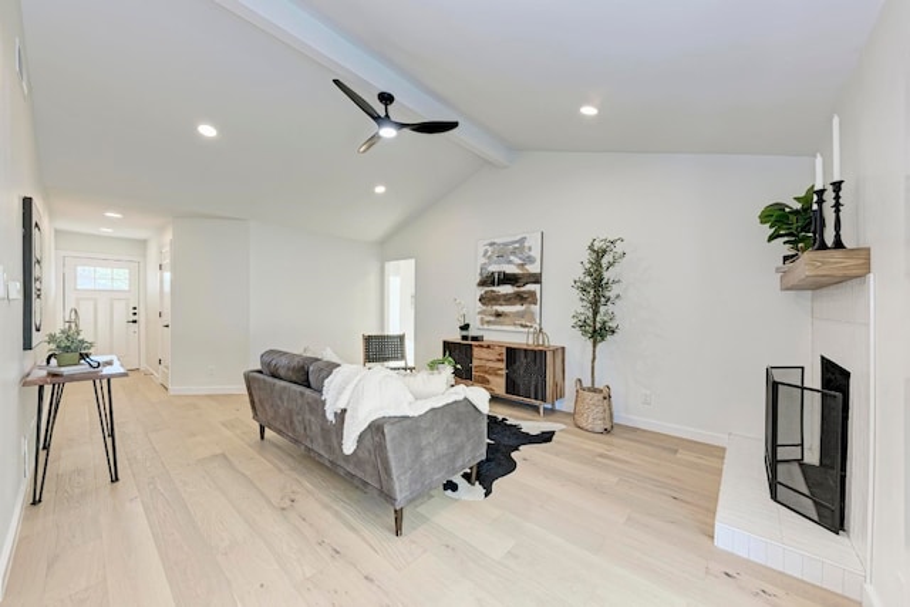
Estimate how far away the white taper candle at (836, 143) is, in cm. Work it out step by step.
Edge pixels: (835, 114), (837, 181)
Real size ~ 32.2 cm
Size in the image = sqrt((837 - 835)**2 + (181 - 114)**2) = 67 px
Focal length ~ 370 px
Depth = focal length * real size / size in the image = 370 * 32.2 / 67 = 177.8 cm
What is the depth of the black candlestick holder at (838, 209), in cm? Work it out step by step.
Edge pixels: (836, 180), (838, 249)
Real size ~ 31.4 cm
Size in the image = sqrt((838 - 836)**2 + (249 - 180)**2) = 69 px
Depth = focal length * real size / size in the image = 370 * 31.4 / 69 = 168.4 cm
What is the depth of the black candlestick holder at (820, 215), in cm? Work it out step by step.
Edge pixels: (817, 188), (820, 250)
Real size ~ 30.6 cm
Size in the image = sqrt((820 - 817)**2 + (250 - 188)**2) = 62 px
Depth = focal length * real size / size in the image = 370 * 30.6 / 62 = 182.6 cm
